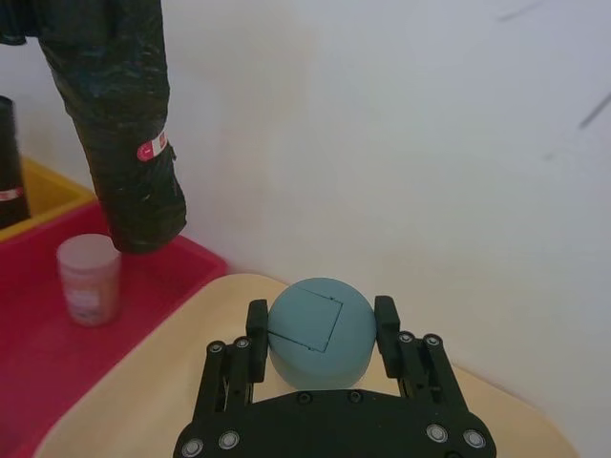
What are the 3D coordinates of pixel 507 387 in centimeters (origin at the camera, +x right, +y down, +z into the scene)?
(17.8, 14.2, 33.1)

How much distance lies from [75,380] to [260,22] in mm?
328

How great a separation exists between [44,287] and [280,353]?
34.2 centimetres

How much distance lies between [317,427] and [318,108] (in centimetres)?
24.2

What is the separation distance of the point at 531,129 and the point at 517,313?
144 mm

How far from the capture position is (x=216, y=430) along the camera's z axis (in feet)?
0.33

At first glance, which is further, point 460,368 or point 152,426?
point 460,368

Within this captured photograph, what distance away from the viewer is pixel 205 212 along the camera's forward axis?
1.279 ft

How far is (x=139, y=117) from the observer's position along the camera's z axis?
17.3cm

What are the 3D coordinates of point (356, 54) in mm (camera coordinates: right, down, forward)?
(35, -123, 263)

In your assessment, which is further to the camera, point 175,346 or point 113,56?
point 175,346

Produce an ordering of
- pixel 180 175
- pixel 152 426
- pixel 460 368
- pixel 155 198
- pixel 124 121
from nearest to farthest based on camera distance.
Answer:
pixel 124 121 < pixel 155 198 < pixel 152 426 < pixel 460 368 < pixel 180 175

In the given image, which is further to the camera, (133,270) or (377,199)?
(133,270)

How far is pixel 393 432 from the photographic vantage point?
0.10m

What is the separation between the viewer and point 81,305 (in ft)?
1.12

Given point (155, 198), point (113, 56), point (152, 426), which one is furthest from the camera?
point (152, 426)

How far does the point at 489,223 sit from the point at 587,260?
0.07 meters

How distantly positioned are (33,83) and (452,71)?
42.3 centimetres

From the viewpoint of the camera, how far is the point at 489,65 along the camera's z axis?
0.23m

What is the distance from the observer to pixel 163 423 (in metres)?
0.31

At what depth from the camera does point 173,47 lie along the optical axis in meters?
0.32

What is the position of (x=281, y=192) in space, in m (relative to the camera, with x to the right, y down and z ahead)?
(-0.024, -0.033, 0.342)

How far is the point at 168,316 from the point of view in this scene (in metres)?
0.31
